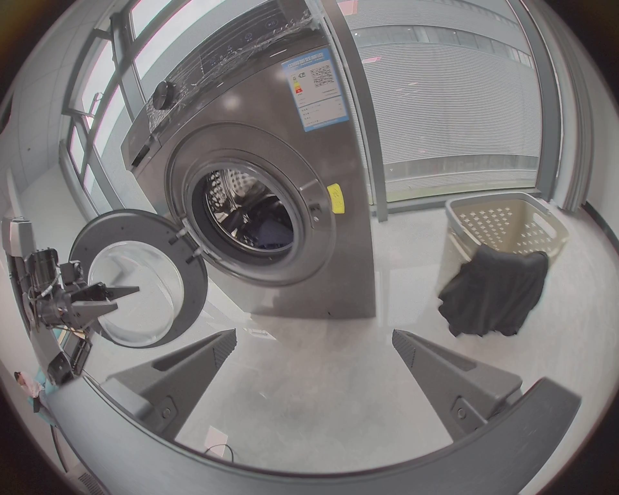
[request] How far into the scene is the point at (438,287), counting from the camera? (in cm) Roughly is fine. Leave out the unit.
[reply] 52
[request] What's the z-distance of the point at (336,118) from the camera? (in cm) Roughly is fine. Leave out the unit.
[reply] 20
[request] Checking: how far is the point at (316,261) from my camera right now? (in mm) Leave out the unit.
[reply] 407
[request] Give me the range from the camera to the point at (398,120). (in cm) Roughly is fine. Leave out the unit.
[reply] 71
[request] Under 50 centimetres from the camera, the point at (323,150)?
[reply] Yep.
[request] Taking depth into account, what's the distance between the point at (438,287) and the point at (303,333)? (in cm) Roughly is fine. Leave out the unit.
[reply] 55
